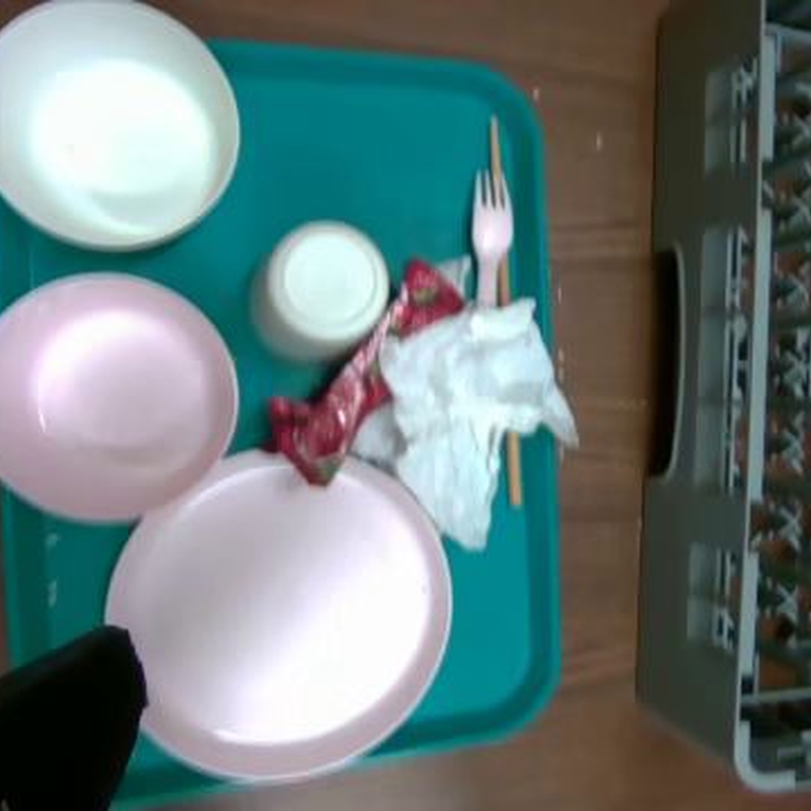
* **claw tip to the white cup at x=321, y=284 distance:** 28 cm.
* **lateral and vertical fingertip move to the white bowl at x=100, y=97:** Left by 21 cm and up by 5 cm.
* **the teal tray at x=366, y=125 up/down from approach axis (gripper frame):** Up by 3 cm.
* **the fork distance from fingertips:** 39 cm.
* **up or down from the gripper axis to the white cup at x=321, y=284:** Down.
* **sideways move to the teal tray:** Left by 7 cm.
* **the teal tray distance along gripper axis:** 39 cm.
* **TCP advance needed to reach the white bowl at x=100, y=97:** 35 cm.
